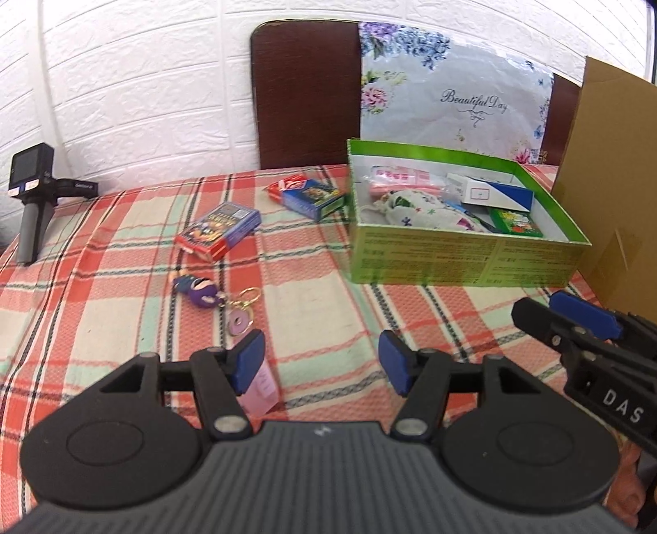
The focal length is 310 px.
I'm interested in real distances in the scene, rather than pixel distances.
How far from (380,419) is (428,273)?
14.8 centimetres

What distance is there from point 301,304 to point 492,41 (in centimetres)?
61.4

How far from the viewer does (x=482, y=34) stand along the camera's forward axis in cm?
40.3

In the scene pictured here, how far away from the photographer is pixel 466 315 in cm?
26.3

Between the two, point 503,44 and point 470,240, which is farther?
point 503,44

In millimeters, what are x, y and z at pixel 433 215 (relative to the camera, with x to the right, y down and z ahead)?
(115, -51, 294)

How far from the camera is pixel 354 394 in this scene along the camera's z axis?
8.23 inches

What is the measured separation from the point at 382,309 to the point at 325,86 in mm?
360

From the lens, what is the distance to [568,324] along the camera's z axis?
11.0 centimetres

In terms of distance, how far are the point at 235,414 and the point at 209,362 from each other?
3.0 centimetres

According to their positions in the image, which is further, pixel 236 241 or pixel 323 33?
pixel 323 33

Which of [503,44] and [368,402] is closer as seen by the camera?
[368,402]

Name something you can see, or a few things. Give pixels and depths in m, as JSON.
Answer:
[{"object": "pink packet", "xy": [400, 178], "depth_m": 0.352}, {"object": "purple figure keychain", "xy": [199, 289], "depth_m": 0.257}, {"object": "floral fabric pouch", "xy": [418, 211], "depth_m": 0.302}, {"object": "white-and-blue carton", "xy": [490, 192], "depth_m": 0.357}, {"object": "tabletop", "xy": [102, 311], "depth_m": 0.254}, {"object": "red-and-blue card box", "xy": [219, 229], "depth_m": 0.331}]

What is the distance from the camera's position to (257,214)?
14.11 inches

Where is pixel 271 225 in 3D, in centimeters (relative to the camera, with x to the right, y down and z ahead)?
(-5.8, -4.8, 36.4)

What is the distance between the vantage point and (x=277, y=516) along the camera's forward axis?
3.7cm

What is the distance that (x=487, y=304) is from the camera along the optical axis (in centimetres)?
27.6

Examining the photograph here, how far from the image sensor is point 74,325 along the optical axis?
23.7 centimetres
